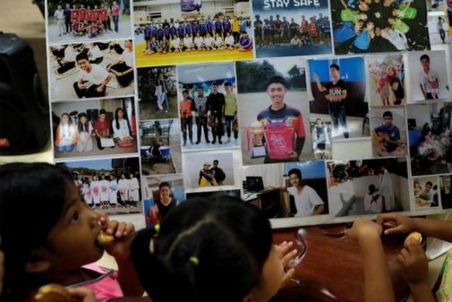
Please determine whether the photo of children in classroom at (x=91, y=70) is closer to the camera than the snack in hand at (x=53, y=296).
No.
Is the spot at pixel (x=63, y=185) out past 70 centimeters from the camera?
Yes.
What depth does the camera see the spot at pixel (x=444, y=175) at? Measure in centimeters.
It's roughly 156.9 centimeters from the lens.
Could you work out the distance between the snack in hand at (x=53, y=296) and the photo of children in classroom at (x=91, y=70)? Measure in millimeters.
About 579 millimeters apart.
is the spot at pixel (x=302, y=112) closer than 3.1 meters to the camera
Yes.
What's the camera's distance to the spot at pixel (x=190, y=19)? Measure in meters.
Depth: 1.520 meters.
